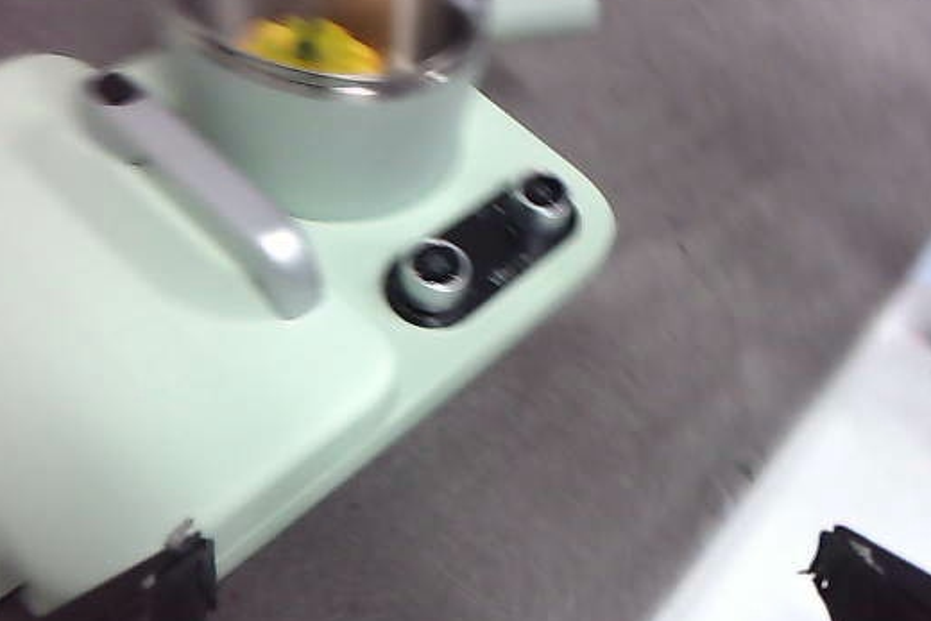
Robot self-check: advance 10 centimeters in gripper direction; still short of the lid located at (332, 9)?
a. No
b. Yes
b
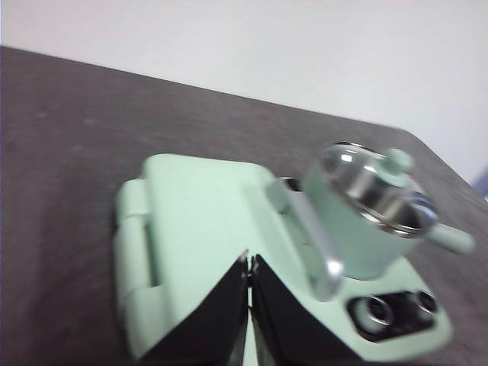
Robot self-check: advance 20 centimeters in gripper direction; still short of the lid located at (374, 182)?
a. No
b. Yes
b
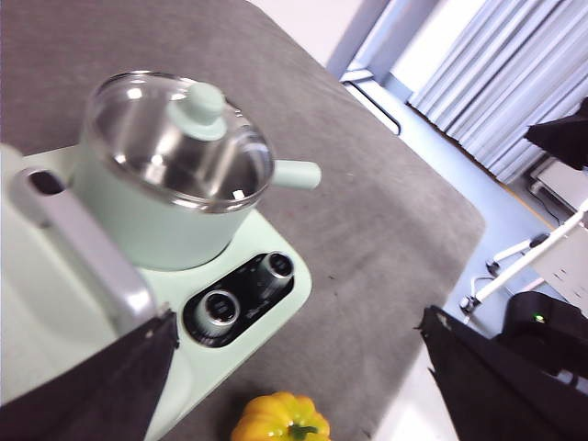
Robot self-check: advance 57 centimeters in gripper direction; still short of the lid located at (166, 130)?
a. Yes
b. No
b
